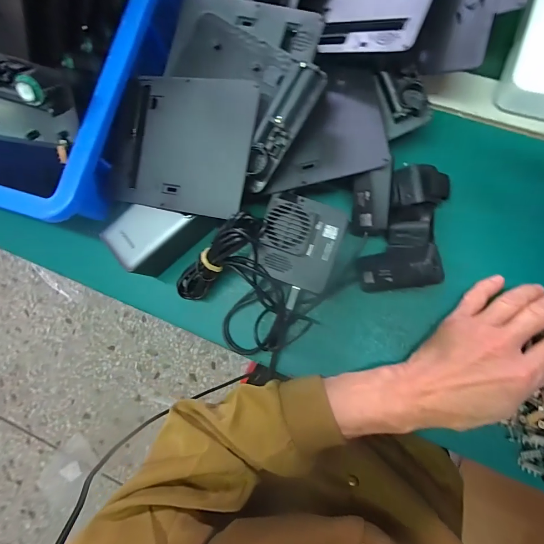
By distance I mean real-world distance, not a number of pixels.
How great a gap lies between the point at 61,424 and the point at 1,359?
33.8 centimetres

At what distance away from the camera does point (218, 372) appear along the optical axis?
1.094 meters

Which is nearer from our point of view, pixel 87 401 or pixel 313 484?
pixel 313 484

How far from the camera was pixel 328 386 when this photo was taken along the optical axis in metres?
0.292

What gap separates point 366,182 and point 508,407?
204 mm

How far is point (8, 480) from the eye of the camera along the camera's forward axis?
3.802 ft

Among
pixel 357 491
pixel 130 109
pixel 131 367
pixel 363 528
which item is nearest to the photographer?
pixel 363 528

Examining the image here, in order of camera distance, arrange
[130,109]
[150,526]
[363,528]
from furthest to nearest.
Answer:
[130,109]
[363,528]
[150,526]

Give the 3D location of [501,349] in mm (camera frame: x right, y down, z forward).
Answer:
(173, 58, 251)

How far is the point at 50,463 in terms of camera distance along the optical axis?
3.841 ft

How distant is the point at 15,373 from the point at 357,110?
147.3cm

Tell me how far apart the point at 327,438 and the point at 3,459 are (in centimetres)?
143.0

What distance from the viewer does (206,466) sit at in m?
0.266

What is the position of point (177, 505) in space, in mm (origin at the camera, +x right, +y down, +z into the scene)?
(-70, 174, 249)

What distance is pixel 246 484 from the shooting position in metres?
0.285

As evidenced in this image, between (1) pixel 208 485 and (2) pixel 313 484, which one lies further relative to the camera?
(2) pixel 313 484

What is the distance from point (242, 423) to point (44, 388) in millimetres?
1245

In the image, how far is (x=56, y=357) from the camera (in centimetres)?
118.4

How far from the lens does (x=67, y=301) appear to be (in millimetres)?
1203

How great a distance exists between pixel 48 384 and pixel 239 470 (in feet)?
4.006

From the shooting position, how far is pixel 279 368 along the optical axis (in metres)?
0.328

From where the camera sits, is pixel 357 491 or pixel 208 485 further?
pixel 357 491

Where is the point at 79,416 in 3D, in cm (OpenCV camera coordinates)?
(-67.2, 50.2, 116.4)
